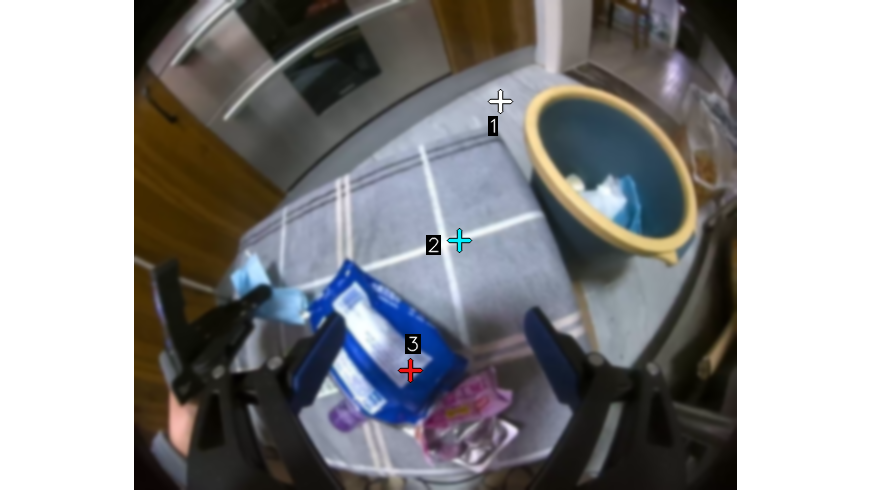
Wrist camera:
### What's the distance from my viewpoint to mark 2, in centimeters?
23.7

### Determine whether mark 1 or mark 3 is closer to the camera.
mark 3

